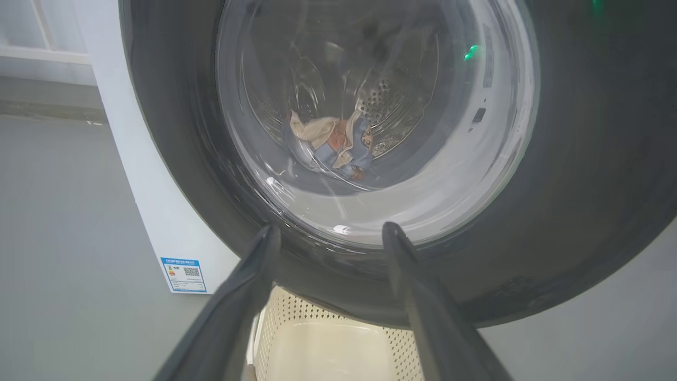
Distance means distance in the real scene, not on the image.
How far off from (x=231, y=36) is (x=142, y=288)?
0.536 metres

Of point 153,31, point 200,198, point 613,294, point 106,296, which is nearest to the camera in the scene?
point 153,31

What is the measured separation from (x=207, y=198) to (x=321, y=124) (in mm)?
200

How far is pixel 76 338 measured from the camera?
42.1cm

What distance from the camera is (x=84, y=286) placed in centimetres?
49.7

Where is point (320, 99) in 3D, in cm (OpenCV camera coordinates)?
(-2.6, -12.9, 39.7)

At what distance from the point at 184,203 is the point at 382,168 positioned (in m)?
0.304

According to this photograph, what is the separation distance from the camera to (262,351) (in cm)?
39.8

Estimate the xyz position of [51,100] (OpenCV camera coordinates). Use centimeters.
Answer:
(-98.9, -28.8, 83.2)

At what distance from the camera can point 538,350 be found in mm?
530

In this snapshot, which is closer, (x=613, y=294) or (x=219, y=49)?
(x=219, y=49)

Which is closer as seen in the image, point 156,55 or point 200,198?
point 156,55

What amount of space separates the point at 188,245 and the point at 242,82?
0.946 ft

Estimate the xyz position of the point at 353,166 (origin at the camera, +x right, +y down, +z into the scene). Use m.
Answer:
(0.025, -0.027, 0.418)

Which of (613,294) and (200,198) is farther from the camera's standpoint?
(613,294)

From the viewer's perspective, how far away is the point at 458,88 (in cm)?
34.3

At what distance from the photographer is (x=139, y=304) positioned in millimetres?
492

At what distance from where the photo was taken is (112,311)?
47.0 centimetres

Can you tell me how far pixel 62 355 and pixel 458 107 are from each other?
741 mm

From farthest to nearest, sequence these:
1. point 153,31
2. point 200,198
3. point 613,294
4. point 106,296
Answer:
point 613,294 > point 106,296 > point 200,198 > point 153,31

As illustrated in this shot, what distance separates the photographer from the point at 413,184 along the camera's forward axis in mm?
407

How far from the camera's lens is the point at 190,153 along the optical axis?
1.013ft

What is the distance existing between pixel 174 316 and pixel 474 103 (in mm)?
635
